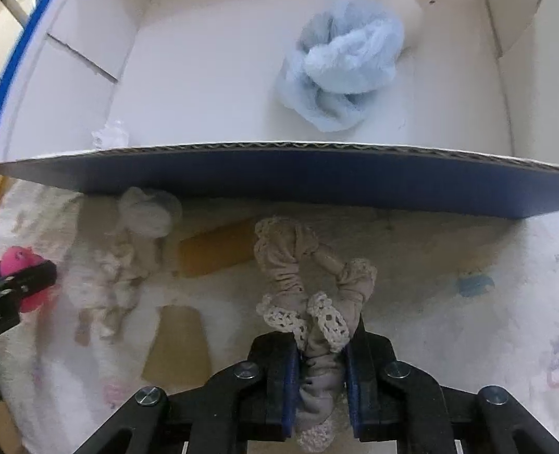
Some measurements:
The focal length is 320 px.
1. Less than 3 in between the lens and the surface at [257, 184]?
Nope
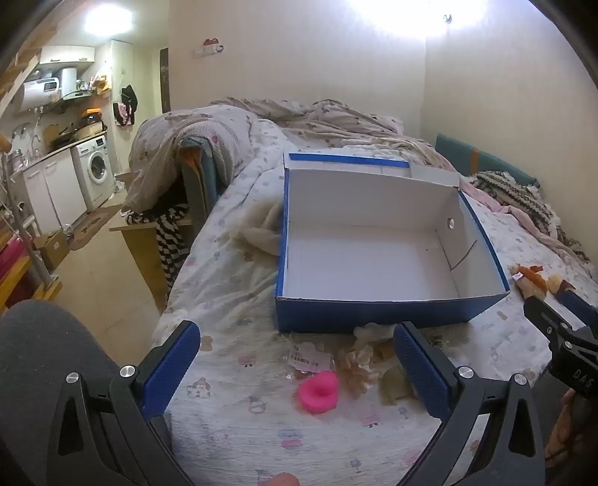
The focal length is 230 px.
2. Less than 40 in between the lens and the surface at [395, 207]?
Yep
